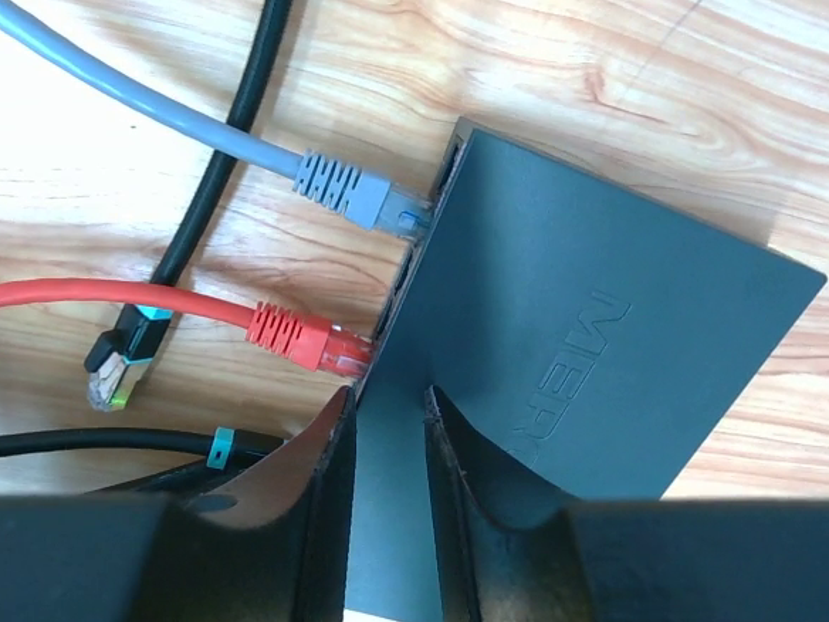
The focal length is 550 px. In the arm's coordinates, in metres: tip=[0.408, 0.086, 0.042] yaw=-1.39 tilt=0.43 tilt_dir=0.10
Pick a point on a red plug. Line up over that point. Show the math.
Red plug: pixel (311, 341)
Spot straight below the gripper: (391, 399)
Error right in the picture ≈ -0.021 m
Error up in the picture ≈ 0.013 m
Picture right, in the arm's axes = (cos(yaw), sin(yaw)) = (cos(-1.39), sin(-1.39)) = (0.180, -0.984)
Picture up, in the arm's axes = (-sin(yaw), cos(yaw)) = (0.984, 0.180)
Move = error right × picture right + error up × picture up = -0.021 × (0.180, -0.984) + 0.013 × (0.984, 0.180) = (0.009, 0.023) m
Goal = tip + move = (0.408, 0.086) + (0.009, 0.023) = (0.417, 0.109) m
Distance to move = √(0.009² + 0.023²) = 0.025 m
Lined up already (within 0.02 m)? 0.025 ≥ 0.02, so no
